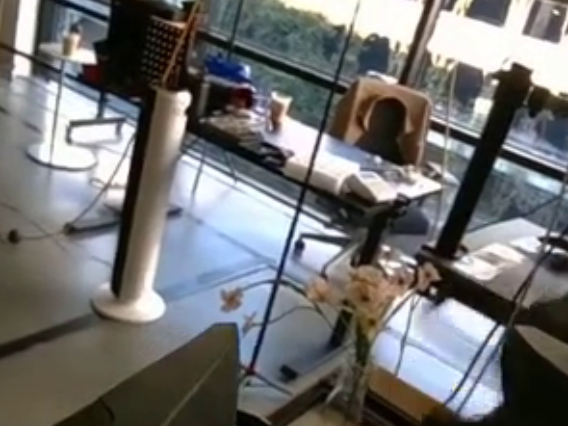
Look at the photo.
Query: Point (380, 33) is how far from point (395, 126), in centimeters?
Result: 61.4 cm
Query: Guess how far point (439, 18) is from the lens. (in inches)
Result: 138.3 in
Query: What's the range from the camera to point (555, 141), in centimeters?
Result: 322.7 cm
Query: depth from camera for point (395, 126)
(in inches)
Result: 136.4 in
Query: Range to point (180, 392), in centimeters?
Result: 7.8 cm
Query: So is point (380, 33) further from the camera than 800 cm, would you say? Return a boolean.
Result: false
